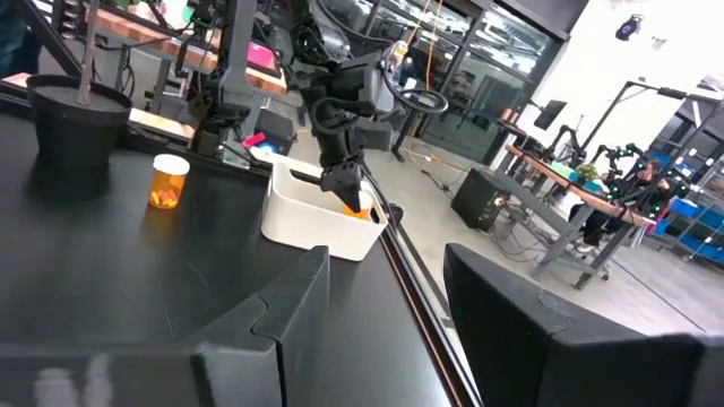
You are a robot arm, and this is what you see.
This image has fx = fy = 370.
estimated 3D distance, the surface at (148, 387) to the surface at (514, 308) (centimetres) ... 6
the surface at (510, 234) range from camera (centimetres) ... 375
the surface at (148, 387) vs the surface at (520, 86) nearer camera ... surface at (148, 387)
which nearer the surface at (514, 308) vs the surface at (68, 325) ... surface at (514, 308)
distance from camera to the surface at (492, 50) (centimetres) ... 523
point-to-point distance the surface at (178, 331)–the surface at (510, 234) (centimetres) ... 381
